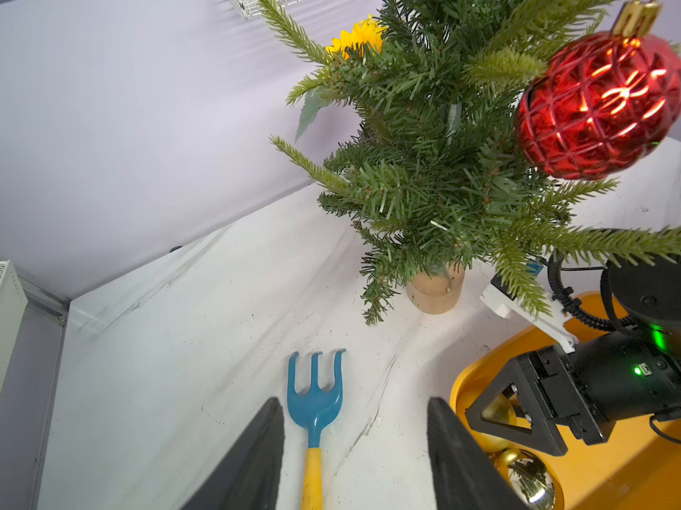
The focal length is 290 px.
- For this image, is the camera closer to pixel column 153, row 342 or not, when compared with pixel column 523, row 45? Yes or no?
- No.
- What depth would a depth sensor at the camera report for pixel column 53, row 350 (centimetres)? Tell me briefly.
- Somewhere near 50.6 centimeters.
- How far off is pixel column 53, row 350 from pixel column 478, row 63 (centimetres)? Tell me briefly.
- Approximately 69.7 centimeters.
